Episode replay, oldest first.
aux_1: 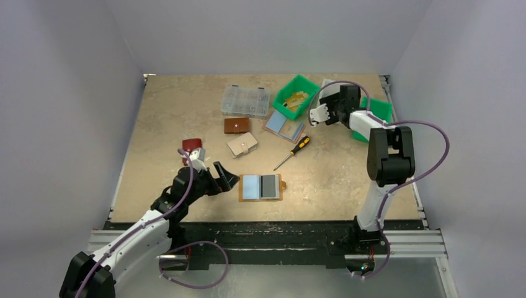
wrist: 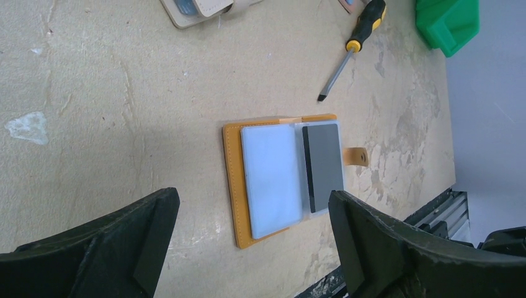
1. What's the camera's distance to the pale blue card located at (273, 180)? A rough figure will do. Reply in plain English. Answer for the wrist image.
The camera is 0.23 metres from the pale blue card located at (273, 180).
